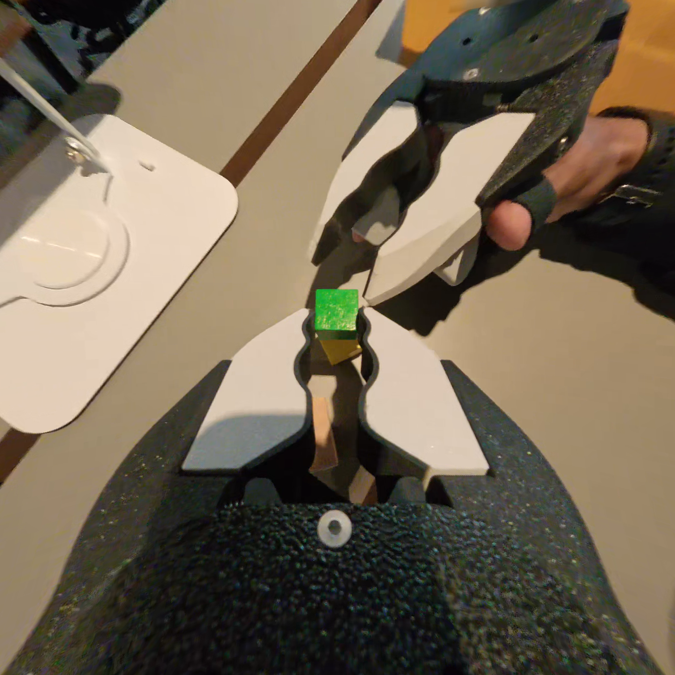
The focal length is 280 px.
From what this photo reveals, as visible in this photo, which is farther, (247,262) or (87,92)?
(87,92)

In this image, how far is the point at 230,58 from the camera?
261 mm

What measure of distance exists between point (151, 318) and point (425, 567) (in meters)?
0.22

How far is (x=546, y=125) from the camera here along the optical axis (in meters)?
0.10

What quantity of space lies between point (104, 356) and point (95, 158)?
15.0 centimetres

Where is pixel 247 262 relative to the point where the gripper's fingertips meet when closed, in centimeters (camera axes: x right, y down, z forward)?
(-7.0, -4.8, 7.5)

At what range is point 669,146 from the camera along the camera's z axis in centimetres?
15.6

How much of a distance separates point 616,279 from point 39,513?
0.44 metres

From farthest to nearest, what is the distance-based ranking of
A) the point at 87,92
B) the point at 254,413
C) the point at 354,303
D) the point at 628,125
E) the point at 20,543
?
the point at 87,92
the point at 20,543
the point at 628,125
the point at 354,303
the point at 254,413

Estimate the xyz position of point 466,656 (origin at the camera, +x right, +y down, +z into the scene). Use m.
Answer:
(0.017, 0.043, 0.038)

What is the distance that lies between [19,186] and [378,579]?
1.159 ft

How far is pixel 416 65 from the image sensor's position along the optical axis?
0.480ft

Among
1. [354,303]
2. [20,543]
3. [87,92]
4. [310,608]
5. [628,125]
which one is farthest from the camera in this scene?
[87,92]

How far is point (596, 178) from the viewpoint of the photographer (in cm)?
15.2

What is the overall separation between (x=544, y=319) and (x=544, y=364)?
1.35 inches

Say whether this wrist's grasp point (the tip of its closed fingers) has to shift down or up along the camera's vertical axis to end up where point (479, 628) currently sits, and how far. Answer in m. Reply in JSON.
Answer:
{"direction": "down", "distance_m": 0.051}

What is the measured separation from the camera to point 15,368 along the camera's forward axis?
0.20m

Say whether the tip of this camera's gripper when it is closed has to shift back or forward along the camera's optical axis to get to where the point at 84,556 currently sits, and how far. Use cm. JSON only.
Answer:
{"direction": "back", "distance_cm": 9.5}

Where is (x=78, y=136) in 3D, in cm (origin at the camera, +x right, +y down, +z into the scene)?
(-18.5, -14.3, 20.2)

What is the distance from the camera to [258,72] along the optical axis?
10.16 inches

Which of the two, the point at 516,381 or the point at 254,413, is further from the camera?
the point at 516,381

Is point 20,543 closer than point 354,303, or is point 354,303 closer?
point 354,303

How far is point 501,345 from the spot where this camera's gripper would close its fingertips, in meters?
0.14

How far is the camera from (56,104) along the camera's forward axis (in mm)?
1393

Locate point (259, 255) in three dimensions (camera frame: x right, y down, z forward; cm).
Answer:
(-6.1, -6.3, 22.0)

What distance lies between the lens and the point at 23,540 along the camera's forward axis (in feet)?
0.58

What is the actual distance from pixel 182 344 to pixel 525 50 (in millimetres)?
240
